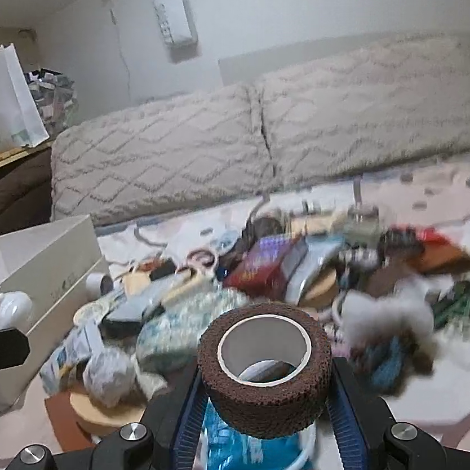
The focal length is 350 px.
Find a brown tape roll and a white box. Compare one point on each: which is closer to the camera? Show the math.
Brown tape roll: at (247, 336), depth ≈ 11.4 cm
White box: at (47, 262), depth ≈ 39.6 cm
Depths: 11.4 < 39.6
Answer: brown tape roll
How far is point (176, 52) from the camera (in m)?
1.16
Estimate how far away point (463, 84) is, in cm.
72.7
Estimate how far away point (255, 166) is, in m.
0.84
